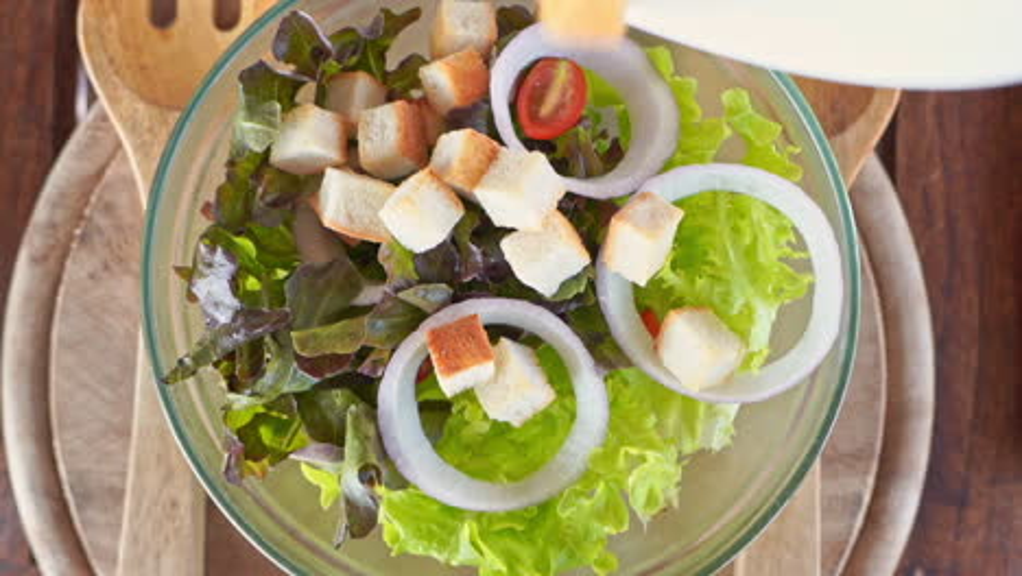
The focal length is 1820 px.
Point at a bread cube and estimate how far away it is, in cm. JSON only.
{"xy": [640, 236], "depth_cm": 53.1}
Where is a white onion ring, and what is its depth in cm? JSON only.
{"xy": [822, 291], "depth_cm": 56.9}
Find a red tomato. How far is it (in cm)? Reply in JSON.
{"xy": [551, 99], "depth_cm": 56.5}
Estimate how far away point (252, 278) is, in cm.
57.0
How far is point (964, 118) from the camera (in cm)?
68.8
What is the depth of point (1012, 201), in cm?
68.4
